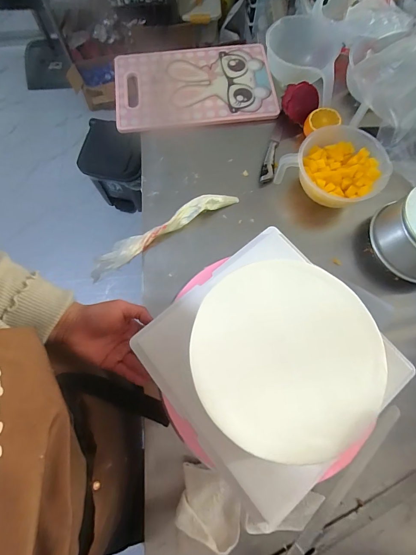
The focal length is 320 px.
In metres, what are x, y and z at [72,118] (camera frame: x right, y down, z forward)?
(-0.664, -0.786, 1.500)

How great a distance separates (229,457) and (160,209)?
0.443m

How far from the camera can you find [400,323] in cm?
80.5

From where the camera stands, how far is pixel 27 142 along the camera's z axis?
1.562 m

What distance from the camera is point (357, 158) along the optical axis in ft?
1.920

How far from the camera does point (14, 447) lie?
0.841 ft

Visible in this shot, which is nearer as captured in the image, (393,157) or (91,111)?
(393,157)

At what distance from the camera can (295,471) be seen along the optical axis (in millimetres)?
400

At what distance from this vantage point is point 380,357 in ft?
1.147

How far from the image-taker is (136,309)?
1.565 feet

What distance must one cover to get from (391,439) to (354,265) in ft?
1.394

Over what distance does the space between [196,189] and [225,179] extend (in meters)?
0.063

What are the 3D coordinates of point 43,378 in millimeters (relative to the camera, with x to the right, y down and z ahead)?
(-154, 92, 312)

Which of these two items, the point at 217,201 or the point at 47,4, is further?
the point at 47,4

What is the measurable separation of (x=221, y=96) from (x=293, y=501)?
717mm

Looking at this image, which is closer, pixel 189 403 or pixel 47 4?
pixel 189 403

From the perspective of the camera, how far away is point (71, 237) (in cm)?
150.6

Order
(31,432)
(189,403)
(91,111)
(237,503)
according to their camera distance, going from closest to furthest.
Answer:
(31,432), (189,403), (237,503), (91,111)

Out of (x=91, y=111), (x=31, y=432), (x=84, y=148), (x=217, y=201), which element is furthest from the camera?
(x=91, y=111)

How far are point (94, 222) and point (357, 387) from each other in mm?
1380

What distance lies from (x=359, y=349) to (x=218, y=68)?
0.677m

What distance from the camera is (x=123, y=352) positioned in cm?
48.0

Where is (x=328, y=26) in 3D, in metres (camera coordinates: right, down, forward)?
(0.260, -0.546, 0.652)
